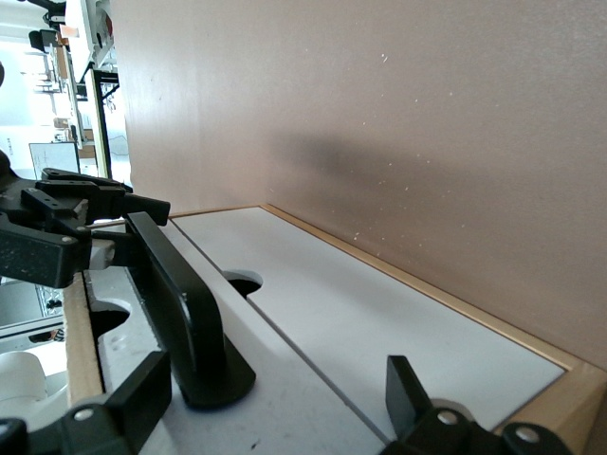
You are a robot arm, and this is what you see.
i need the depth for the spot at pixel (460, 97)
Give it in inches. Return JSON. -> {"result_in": 8.1}
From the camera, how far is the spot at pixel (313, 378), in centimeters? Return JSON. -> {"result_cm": 16.1}
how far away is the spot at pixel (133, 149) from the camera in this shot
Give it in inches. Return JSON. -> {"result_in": 45.2}
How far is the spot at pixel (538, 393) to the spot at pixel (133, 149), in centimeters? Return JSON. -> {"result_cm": 122.5}
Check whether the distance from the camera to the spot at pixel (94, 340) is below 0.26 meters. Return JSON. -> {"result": true}
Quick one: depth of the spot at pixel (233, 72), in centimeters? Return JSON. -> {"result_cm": 45.2}
